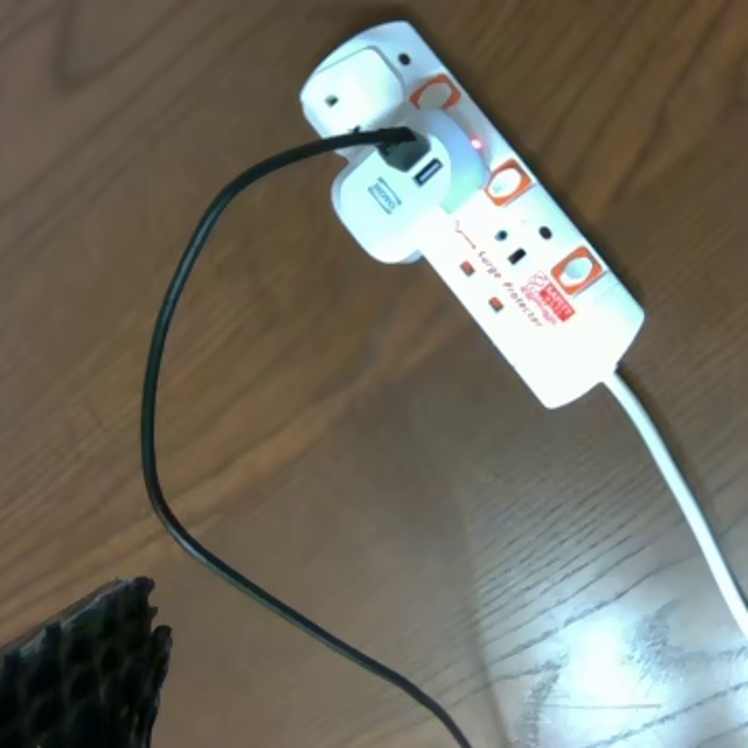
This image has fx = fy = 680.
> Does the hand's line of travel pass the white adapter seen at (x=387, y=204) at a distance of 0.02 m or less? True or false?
false
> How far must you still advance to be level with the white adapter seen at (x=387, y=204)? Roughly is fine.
23 cm in the pointing direction.
